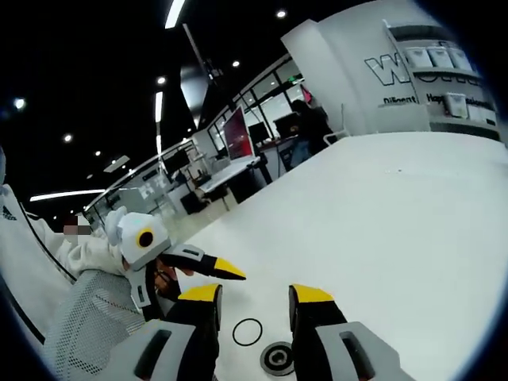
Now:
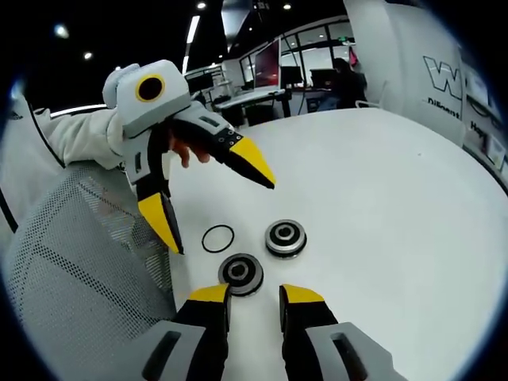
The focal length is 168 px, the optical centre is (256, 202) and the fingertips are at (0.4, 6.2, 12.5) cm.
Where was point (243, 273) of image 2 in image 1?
[283, 358]
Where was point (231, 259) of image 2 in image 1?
[268, 350]
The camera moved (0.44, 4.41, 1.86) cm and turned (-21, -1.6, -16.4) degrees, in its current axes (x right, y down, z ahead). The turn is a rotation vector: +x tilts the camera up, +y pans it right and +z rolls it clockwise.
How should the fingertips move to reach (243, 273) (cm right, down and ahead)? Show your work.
In image 1: (283, 358)
Lens distortion: too large to triangulate
Depth by eye: about 14.2 cm
Right of the camera: about -1.2 cm
Down from the camera: about 6.4 cm
From the fingertips = (right, down, depth) - fingertips = (-1.2, 6.4, 14.2) - (0.4, 6.2, 12.5) = (-1.6, 0.2, 1.7) cm
Would the fingertips close on that exact spot? no
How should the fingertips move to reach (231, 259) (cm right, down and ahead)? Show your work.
In image 1: (268, 350)
Lens distortion: too large to triangulate
Depth by eye: about 15.6 cm
Right of the camera: about -2.4 cm
Down from the camera: about 5.6 cm
From the fingertips = (right, down, depth) - fingertips = (-2.4, 5.6, 15.6) - (0.4, 6.2, 12.5) = (-2.8, -0.6, 3.1) cm
Would the fingertips close on that exact spot? no
